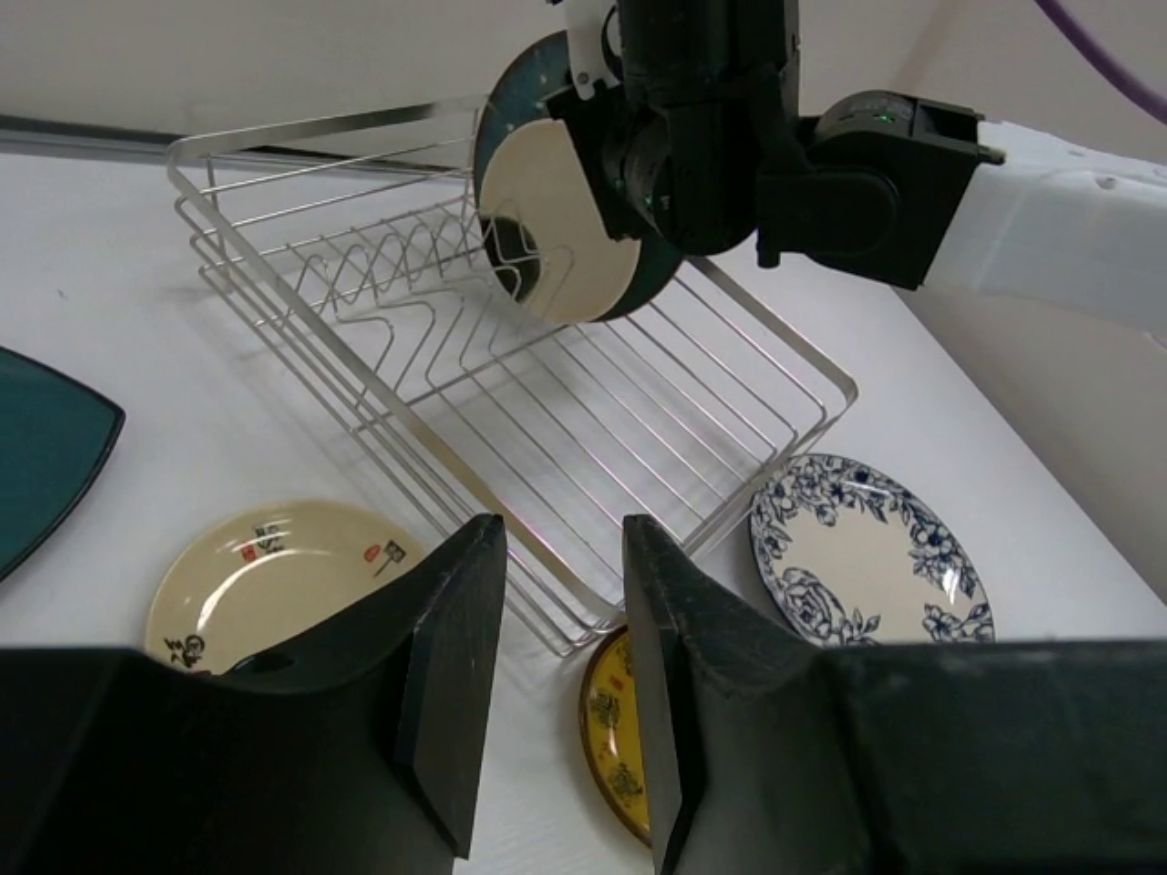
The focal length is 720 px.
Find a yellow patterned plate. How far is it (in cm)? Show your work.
Position in the image: (609, 728)
Edges: (600, 643), (620, 819)
Span in pixels = sqrt((620 - 600)^2 + (819 - 643)^2) = 177 px
Physical span ≈ 9.7 cm
Depth = focal length * physical span / span in pixels = 720 * 9.7 / 177 = 39.5 cm
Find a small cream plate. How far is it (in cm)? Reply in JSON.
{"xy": [281, 566], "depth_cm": 40.7}
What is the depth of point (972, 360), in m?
0.870
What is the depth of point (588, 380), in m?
0.601
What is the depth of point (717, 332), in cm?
71.2
